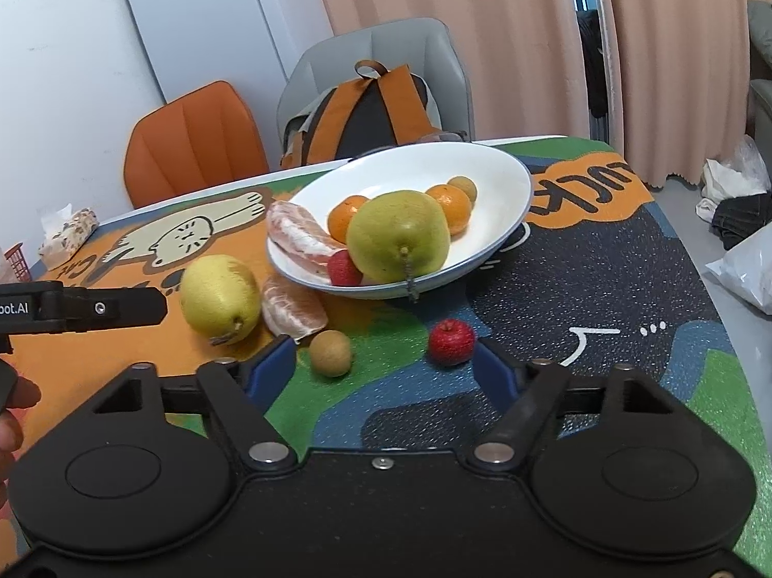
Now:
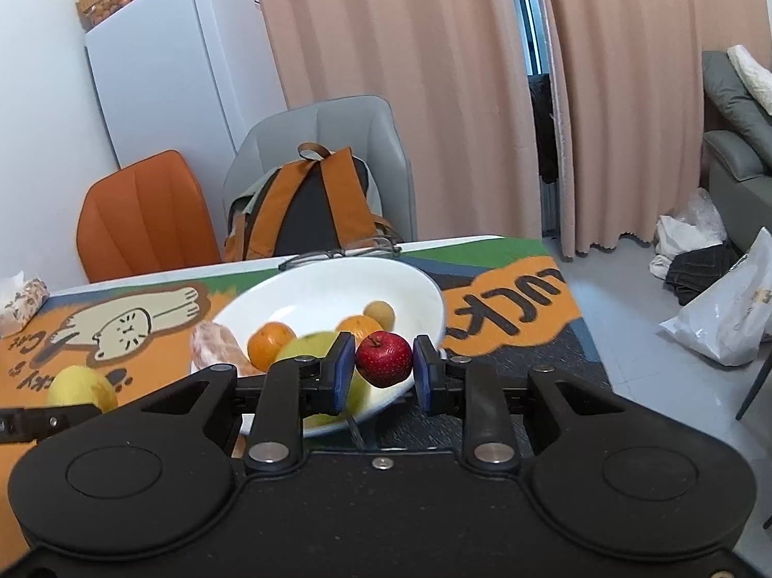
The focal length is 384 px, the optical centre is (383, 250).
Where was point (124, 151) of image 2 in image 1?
[170, 88]
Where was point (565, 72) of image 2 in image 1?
[613, 9]
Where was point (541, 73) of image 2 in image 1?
[589, 9]
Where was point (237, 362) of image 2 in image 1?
[318, 233]
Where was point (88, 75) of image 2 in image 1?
[129, 17]
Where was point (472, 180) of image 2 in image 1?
[522, 111]
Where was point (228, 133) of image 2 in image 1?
[278, 61]
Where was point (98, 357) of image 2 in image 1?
[156, 264]
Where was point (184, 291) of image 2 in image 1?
[246, 196]
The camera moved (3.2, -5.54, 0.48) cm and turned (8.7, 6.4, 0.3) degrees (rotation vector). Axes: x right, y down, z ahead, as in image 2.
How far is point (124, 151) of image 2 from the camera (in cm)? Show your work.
Same point in image 1: (170, 88)
Lens distortion: too large to triangulate
Depth ~ 106.7 cm
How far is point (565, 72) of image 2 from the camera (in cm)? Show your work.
Same point in image 1: (613, 9)
Lens distortion: too large to triangulate
Depth ~ 123.9 cm
